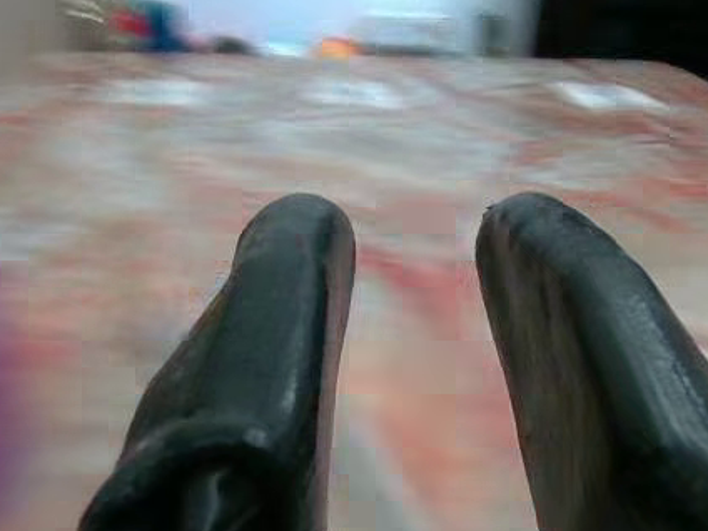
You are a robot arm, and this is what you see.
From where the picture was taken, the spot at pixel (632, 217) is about 45 centimeters away.
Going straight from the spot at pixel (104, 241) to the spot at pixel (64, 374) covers 14 centimeters.
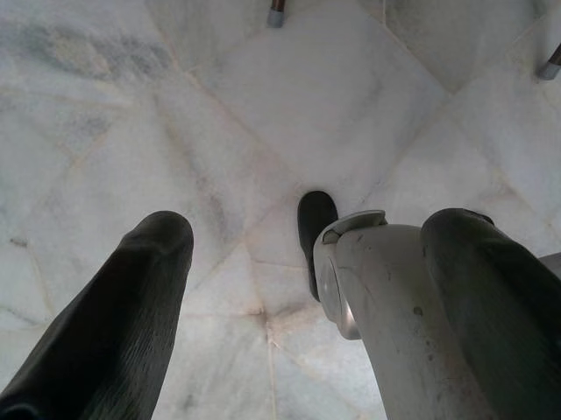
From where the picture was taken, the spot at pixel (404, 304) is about 15 centimeters away.
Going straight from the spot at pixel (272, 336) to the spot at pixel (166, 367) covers 56 centimeters.
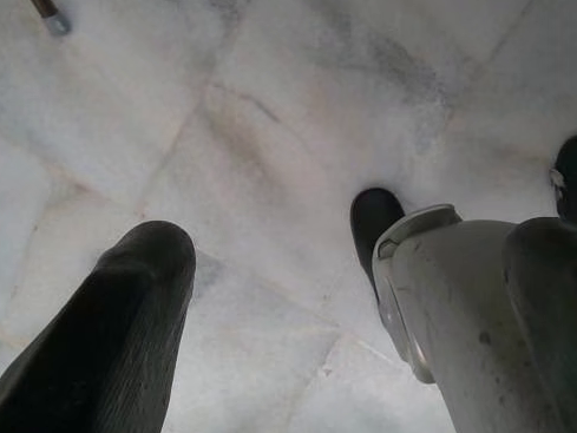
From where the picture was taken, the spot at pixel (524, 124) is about 55 centimeters away.
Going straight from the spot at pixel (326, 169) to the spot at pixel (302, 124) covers 6 centimeters.
